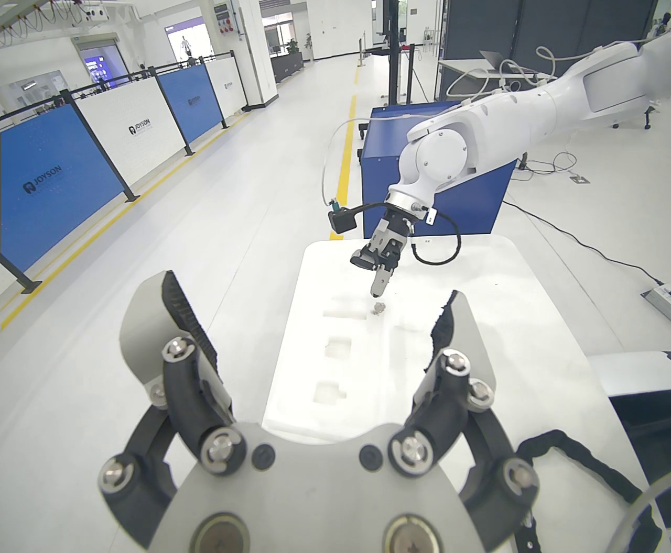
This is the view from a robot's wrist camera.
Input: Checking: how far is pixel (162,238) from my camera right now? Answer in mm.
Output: 2155mm
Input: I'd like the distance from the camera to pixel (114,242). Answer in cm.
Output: 223.6cm
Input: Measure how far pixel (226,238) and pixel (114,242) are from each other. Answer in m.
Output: 1.177m
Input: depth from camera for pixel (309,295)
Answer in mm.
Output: 612mm
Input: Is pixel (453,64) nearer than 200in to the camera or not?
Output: yes
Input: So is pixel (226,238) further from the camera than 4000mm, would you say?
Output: no
